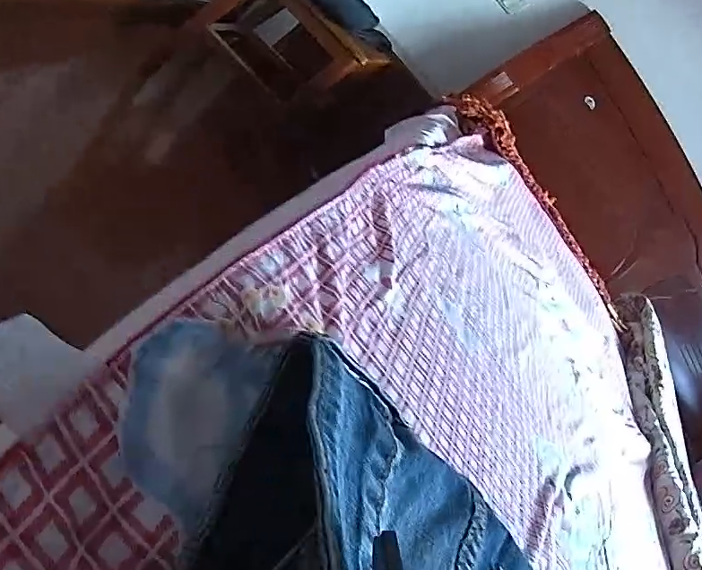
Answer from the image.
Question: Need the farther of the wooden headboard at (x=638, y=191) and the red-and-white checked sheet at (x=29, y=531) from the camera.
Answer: Farther: the wooden headboard

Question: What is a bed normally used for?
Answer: A bed is normally used for sleeping or resting on.

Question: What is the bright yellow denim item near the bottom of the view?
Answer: The denim item is blue, not yellow, and it looks like a pair of jeans or a similar garment.

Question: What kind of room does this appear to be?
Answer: It appears to be a bedroom.

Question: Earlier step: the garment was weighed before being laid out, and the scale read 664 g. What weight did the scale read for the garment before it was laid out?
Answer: The scale read 664 g.

